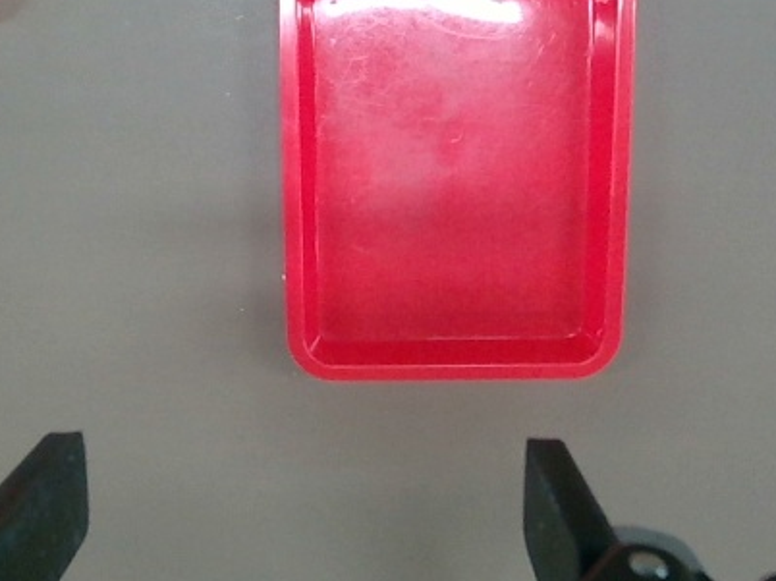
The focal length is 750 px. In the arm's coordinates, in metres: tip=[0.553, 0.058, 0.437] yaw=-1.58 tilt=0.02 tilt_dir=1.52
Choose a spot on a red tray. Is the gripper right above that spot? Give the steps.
Red tray: at (300, 180)
Going straight down, the gripper lands at: (353, 193)
Error right in the image ≈ -0.040 m
Error up in the image ≈ 0.015 m
Image right, in the arm's axes = (cos(yaw), sin(yaw)) = (cos(-1.58), sin(-1.58)) = (-0.009, -1.000)
Image up, in the arm's axes = (-sin(yaw), cos(yaw)) = (1.000, -0.009)
Move = error right · image right + error up · image up = -0.040 · (-0.009, -1.000) + 0.015 · (1.000, -0.009) = (0.015, 0.040) m
Target = tip + move = (0.553, 0.058) + (0.015, 0.040) = (0.568, 0.098) m
Length of the move = √(0.015² + 0.040²) = 0.043 m
Lined up (within 0.02 m)? 0.043 ≥ 0.02, so no
